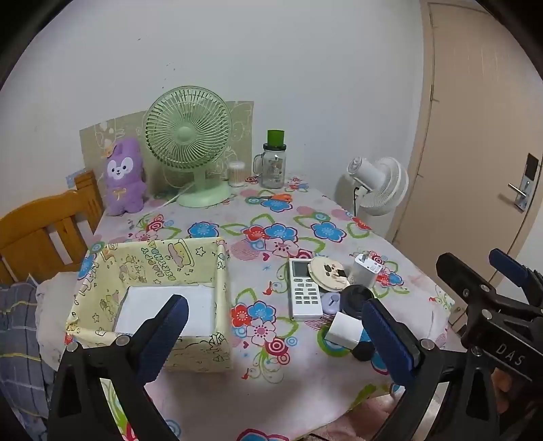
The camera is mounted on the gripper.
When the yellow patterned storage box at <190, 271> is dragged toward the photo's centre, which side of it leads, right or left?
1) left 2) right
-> 2
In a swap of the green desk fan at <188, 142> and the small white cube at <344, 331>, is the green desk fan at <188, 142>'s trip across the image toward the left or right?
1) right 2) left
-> 1
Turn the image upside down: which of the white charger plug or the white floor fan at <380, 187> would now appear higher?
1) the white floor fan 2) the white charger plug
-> 2
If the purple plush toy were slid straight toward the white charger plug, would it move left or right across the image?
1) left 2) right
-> 2
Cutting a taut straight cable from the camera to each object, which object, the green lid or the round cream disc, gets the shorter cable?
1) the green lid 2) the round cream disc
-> 2
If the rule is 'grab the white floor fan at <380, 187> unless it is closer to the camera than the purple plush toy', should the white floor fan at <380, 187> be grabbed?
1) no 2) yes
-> 2
